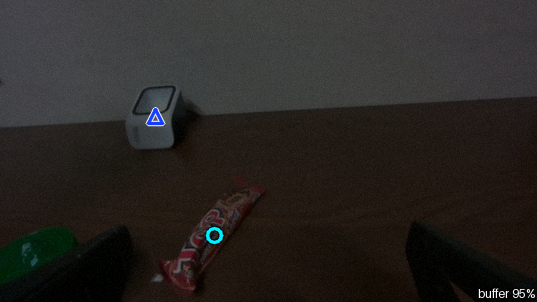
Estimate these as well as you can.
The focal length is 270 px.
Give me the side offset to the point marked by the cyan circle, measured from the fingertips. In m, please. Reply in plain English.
0.055 meters to the left, roughly.
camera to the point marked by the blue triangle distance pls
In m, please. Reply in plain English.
The depth is 0.482 meters.
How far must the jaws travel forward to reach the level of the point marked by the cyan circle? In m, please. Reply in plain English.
Looks like 0.149 meters.
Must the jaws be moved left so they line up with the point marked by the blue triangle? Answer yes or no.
yes
